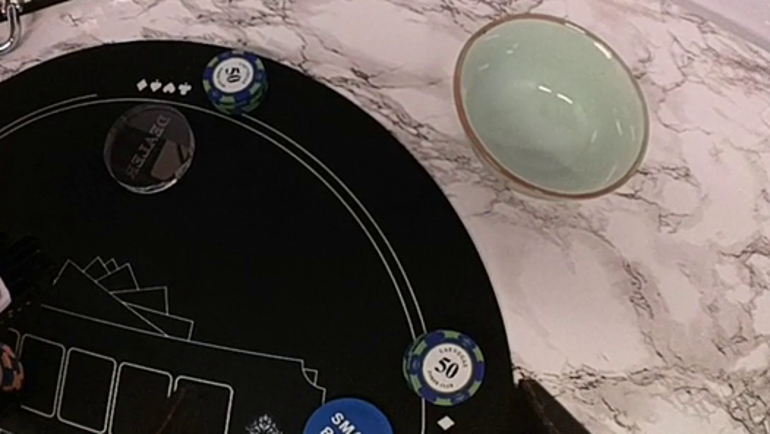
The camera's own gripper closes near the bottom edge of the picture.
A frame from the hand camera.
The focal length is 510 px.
left/right distance from the fingertips to the poker chip near <444, 362>
In m, please. Use a full sentence. -> To be in line with the poker chip near <444, 362>, the fingertips should slide 0.047 m right.
Tell me whether the pale green bowl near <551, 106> is left or right of the end effector. Use a full sentence. -> Relative to the gripper, the pale green bowl is on the right.
How far does the marble sit from the gripper fingertips? In m, please. Use a full sentence. -> Measured at the fingertips, my distance to the marble is 0.279 m.
How far forward is the pale green bowl, measured from the fingertips along where the gripper points? In m, please. Use a full sentence. -> The approach depth from the fingertips to the pale green bowl is about 0.225 m.
Tool tip moves 0.3 m along its heading. Still short of the poker chip near <444, 362> afterwards? -> No.
